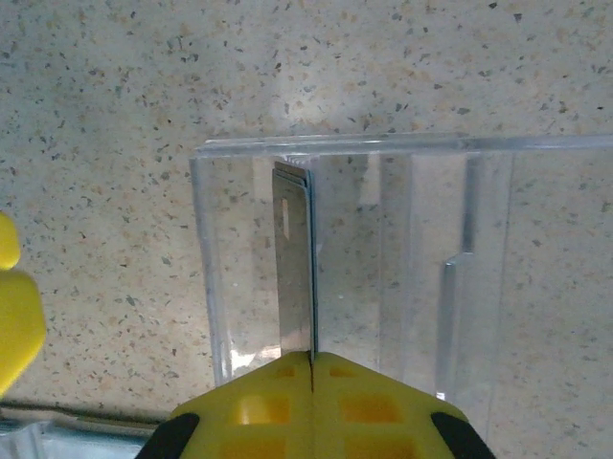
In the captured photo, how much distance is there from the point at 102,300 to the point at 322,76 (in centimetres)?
13.3

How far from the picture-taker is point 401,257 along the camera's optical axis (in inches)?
5.50

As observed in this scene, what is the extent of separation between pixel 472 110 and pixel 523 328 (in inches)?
3.22

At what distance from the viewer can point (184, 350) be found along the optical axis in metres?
0.165

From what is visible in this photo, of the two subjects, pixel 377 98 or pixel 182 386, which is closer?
pixel 377 98

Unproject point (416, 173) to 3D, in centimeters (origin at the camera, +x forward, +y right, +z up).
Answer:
(13.2, 3.8, 2.1)

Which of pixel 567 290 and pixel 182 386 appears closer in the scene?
pixel 567 290

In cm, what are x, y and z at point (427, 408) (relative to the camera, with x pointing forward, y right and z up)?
(6.4, 2.0, -3.0)

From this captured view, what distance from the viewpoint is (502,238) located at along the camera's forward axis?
132 millimetres

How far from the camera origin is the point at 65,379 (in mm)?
179

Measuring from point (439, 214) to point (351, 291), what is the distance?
1.71 inches

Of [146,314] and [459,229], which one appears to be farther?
[146,314]

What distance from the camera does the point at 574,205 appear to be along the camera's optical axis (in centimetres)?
12.6

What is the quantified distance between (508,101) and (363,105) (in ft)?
0.155

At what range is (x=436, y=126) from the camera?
12.7 cm

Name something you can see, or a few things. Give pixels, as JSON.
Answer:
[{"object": "black card", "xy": [294, 258]}, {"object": "clear box", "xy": [412, 153]}]

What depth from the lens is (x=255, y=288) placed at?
0.152m

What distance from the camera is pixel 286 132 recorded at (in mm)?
136
